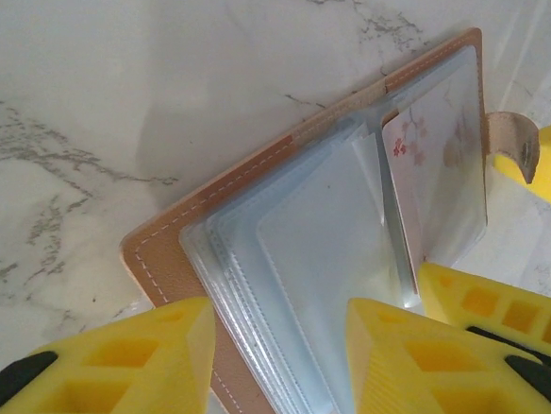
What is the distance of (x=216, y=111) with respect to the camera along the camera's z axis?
0.099m

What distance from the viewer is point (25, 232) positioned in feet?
0.266

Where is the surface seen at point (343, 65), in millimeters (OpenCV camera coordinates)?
(22, -46, 120)

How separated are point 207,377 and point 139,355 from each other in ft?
0.072

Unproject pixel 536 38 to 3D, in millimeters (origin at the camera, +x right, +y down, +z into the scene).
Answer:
(135, -87, 188)

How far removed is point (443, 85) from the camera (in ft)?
0.456

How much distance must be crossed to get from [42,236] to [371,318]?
7.5 centimetres

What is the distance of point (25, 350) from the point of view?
3.44 inches

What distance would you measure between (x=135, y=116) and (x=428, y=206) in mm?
116

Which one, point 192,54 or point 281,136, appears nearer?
point 192,54

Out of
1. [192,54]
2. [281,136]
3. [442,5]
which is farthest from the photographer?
[442,5]

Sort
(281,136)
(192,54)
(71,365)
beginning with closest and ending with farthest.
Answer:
(71,365) < (192,54) < (281,136)

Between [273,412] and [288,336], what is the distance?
35mm

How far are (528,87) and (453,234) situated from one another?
10.0 centimetres

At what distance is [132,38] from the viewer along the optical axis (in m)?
0.083

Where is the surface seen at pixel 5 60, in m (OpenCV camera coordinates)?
(-0.053, -0.029, 0.072)

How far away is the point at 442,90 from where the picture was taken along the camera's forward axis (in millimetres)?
139

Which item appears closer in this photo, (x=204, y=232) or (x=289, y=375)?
(x=204, y=232)

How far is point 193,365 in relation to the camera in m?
0.076

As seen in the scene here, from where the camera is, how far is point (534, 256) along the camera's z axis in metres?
0.266

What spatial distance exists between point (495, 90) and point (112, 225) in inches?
7.18

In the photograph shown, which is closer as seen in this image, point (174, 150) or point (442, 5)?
point (174, 150)

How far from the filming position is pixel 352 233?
0.413 ft
